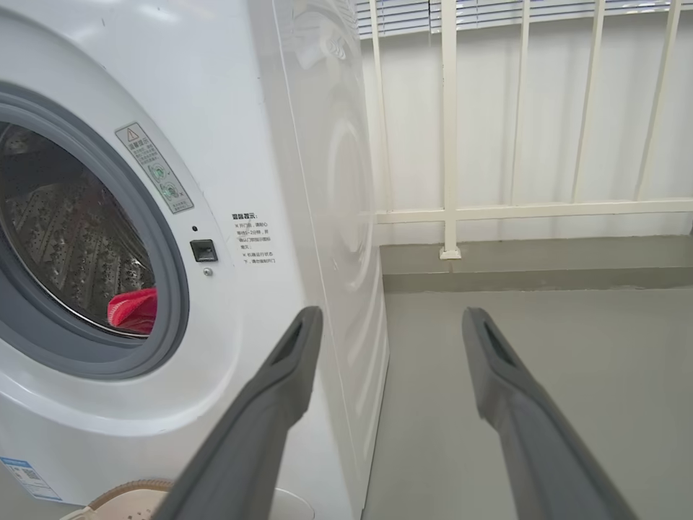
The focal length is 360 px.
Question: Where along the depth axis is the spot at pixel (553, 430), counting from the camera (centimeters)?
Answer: 6.2 centimeters.

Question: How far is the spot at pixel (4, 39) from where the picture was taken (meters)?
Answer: 0.295 meters.

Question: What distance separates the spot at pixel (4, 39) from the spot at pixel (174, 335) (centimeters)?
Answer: 30.2 centimeters.

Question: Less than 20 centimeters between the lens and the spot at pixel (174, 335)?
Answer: No.

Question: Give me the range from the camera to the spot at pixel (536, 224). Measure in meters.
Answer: 1.205 meters.

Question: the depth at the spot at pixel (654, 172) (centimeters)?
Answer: 102.9 centimeters.

